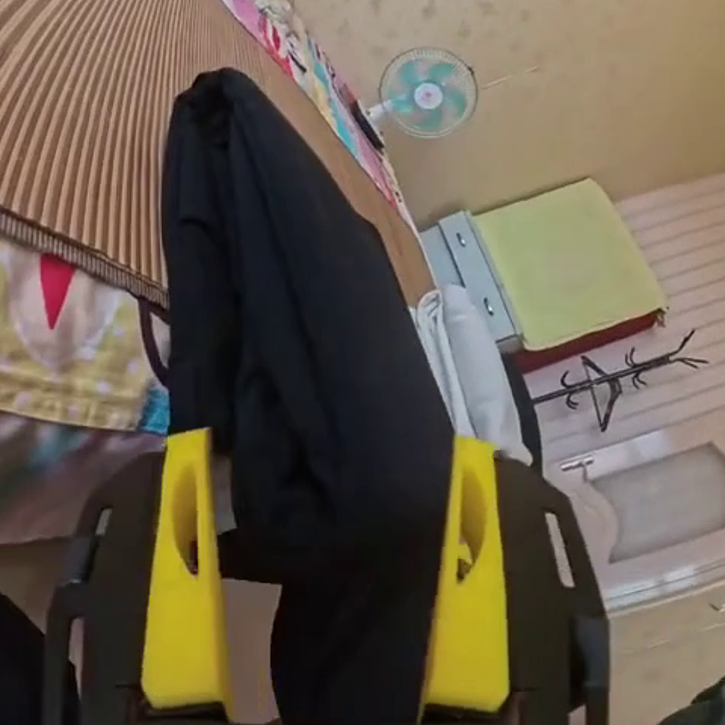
(1) Camera distance of the spot at x=570, y=200 in metres? No need to be exact. Use a full sentence.
Solution: The distance between the lens and the spot at x=570, y=200 is 2.3 meters.
(2) Report the depth value at the spot at x=432, y=218. I need it in metres. No need to be exact. Use a full sentence.
Solution: The image puts the spot at x=432, y=218 at a depth of 2.4 meters.
(3) ok so the spot at x=464, y=687 and the spot at x=182, y=325, which one is further away from the camera in this shot
Use a full sentence.
Solution: Depth comparison of the spot at x=464, y=687 and the spot at x=182, y=325: the farther is the spot at x=182, y=325.
(4) Estimate the distance between the camera and the spot at x=481, y=256. I need it in metres. No need to be exact. Use a full sentence.
Solution: From the lens, the spot at x=481, y=256 is about 2.3 meters away.
